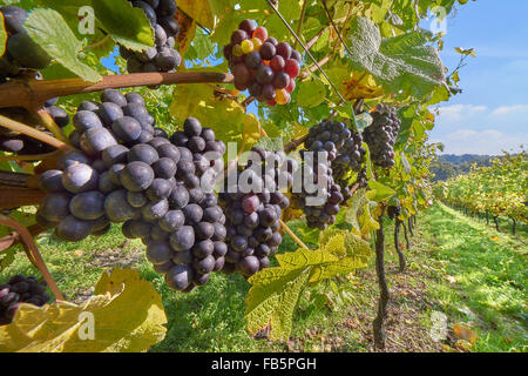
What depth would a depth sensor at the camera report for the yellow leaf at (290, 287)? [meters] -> 0.273 m
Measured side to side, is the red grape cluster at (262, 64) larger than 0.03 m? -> Yes
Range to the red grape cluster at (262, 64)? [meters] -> 0.236 m
